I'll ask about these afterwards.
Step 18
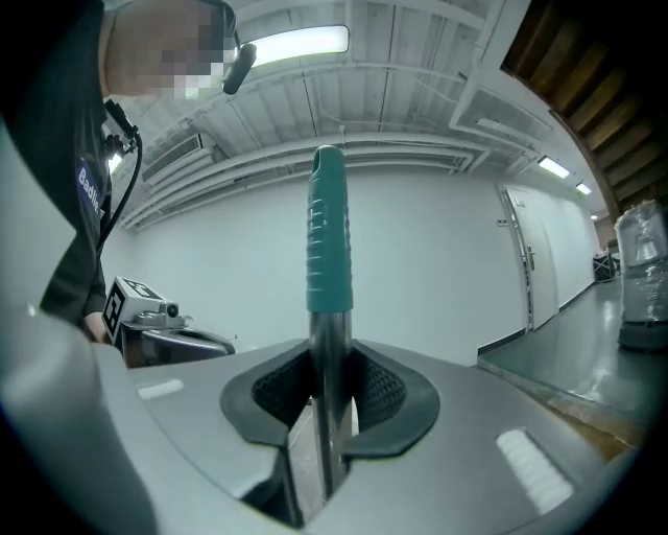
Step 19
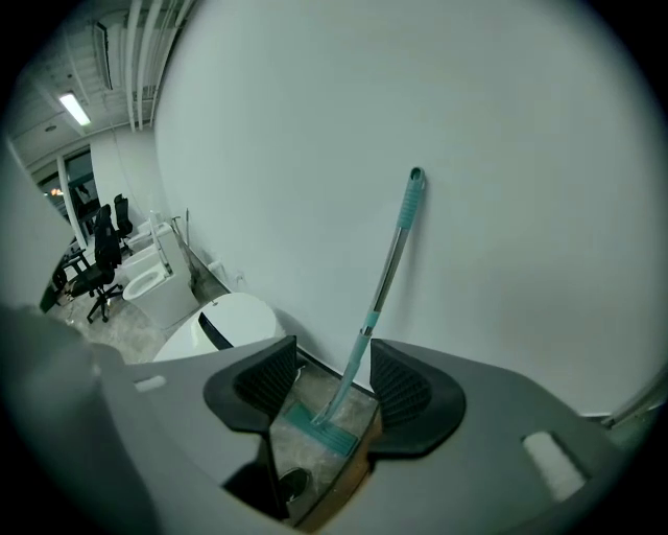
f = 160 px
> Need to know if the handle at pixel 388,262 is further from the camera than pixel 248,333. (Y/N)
N.
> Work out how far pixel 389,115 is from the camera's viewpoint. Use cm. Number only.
19
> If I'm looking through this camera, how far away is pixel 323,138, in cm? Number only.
27
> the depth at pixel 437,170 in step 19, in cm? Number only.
19
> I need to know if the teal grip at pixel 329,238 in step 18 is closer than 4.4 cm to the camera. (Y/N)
N.
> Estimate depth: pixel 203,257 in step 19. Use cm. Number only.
128
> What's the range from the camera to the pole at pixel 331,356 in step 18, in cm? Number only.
8
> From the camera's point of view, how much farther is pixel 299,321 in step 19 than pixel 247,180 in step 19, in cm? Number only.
20
